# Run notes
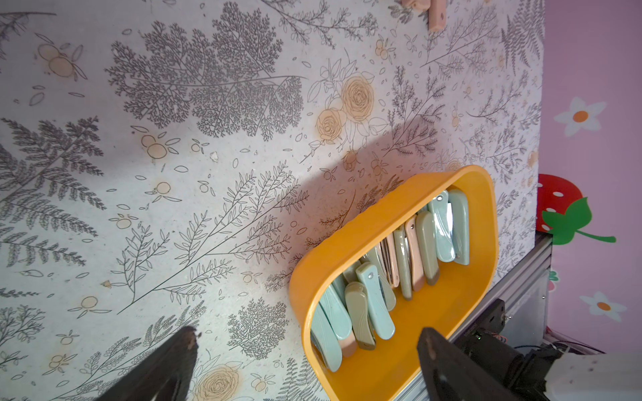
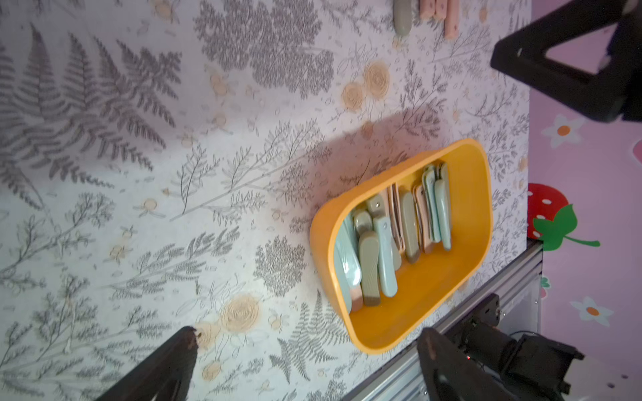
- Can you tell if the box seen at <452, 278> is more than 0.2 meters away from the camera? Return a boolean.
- True
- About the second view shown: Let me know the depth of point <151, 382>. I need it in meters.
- About 0.065 meters.
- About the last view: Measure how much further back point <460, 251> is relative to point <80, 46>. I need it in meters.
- About 0.162 meters.
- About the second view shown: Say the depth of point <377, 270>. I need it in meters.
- About 0.271 meters.
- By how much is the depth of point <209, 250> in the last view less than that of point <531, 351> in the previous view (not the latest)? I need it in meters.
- 0.134 meters.
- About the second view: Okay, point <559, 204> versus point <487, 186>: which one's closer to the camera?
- Point <487, 186>.
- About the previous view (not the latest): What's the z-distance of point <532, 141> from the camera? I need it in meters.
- About 0.395 meters.
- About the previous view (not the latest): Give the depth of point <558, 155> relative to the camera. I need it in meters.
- About 0.440 meters.
